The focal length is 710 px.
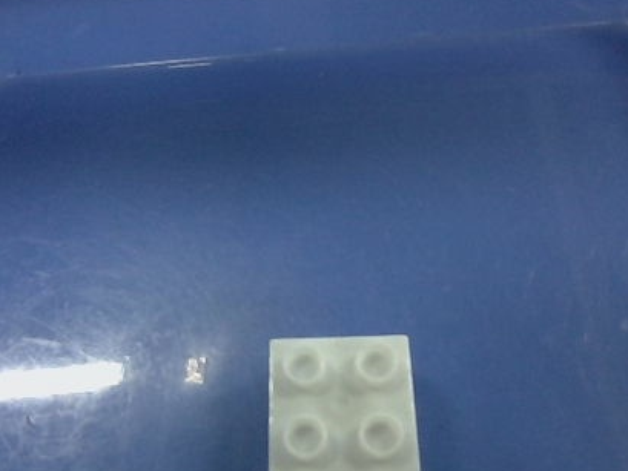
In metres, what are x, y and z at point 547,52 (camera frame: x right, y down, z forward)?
(0.074, -0.058, 0.233)

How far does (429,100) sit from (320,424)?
0.114 meters

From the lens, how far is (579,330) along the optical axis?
0.604ft

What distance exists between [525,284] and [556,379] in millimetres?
27

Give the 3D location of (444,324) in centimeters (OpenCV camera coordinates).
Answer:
(3.4, 2.3, 18.6)

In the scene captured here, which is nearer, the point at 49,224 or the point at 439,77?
the point at 49,224

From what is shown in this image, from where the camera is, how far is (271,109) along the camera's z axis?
0.225 metres

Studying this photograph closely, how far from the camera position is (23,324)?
0.625 feet

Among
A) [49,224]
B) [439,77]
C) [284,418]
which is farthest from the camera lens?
[439,77]

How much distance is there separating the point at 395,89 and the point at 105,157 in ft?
0.301

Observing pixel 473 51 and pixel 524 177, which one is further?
pixel 473 51

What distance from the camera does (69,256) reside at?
0.658 ft

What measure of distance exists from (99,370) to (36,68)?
109mm

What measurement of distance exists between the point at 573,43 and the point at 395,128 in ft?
0.217

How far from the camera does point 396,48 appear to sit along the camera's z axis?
0.236 m

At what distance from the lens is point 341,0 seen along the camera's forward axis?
229mm

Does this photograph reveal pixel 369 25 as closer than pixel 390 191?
No

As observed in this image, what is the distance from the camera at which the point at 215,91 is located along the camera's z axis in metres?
0.229

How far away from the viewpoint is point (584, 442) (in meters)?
0.170

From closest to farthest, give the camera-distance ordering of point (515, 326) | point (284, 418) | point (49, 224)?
point (284, 418), point (515, 326), point (49, 224)

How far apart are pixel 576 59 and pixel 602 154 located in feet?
0.122

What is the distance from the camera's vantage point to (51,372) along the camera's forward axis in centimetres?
18.3

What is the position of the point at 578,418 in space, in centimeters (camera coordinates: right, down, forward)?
(6.4, 4.4, 17.3)
